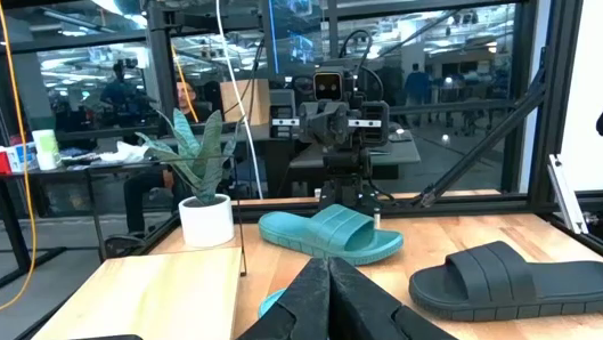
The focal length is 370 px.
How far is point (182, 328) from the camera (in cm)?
36.6
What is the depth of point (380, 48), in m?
3.233
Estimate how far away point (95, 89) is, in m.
3.420
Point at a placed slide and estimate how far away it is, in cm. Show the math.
Location: (487, 286)
Opposite edges: (518, 254), (521, 317)
Apparent span = sqrt((521 - 518)**2 + (317 - 254)**2) = 63 px
Physical span ~ 6.9 cm
Distance = focal length * physical span / apparent span = 370 * 6.9 / 63 = 40.5 cm
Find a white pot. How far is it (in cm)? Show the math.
Location: (209, 232)
Opposite edges: (181, 223), (232, 218)
Apparent span = sqrt((232 - 181)**2 + (223 - 218)**2) = 51 px
Physical span ~ 9.4 cm
Distance = focal length * physical span / apparent span = 370 * 9.4 / 51 = 68.2 cm
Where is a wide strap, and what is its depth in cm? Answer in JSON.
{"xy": [337, 221], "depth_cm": 60.0}
